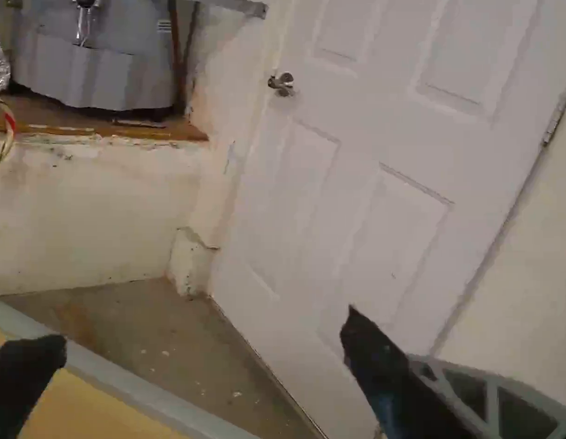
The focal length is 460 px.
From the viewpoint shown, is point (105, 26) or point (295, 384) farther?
point (295, 384)

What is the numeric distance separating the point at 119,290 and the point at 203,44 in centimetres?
95.7

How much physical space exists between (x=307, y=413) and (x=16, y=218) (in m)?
1.067

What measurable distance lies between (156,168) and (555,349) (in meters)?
1.199

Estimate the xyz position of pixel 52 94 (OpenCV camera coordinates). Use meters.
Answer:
(-0.700, -0.392, 1.284)

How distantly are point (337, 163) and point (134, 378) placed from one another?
3.235 feet

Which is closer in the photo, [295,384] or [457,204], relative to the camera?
[457,204]

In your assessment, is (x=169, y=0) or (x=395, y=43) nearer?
(x=395, y=43)

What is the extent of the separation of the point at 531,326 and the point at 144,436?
79.4cm

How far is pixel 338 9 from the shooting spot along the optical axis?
1207 mm

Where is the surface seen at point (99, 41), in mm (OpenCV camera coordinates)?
(-533, -536, 1254)

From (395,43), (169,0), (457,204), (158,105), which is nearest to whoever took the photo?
(457,204)

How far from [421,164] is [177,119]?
0.951 m

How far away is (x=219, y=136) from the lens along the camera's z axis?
1582 millimetres

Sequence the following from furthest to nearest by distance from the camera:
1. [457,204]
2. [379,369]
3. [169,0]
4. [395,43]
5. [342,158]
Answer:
[169,0], [342,158], [395,43], [457,204], [379,369]

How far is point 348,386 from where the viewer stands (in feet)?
4.029

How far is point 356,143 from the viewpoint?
1190 millimetres

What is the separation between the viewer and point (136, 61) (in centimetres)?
135.1

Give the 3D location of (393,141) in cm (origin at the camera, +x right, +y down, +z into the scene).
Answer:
(26.6, -18.6, 111.1)

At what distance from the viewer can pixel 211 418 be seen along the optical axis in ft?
1.068

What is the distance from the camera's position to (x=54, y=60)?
124.0 cm

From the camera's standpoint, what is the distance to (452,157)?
99.8cm

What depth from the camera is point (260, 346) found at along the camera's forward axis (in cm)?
150.9
